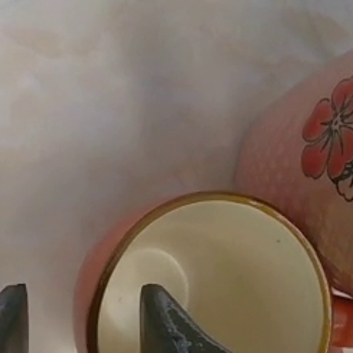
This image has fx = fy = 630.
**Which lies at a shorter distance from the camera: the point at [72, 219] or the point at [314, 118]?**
the point at [314, 118]

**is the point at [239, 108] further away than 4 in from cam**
yes

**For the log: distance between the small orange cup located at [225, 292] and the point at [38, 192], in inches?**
2.6 in

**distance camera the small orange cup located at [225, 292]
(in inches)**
7.1 in

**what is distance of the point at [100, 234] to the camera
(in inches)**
7.9 in

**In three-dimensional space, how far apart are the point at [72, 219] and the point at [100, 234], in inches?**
0.4 in

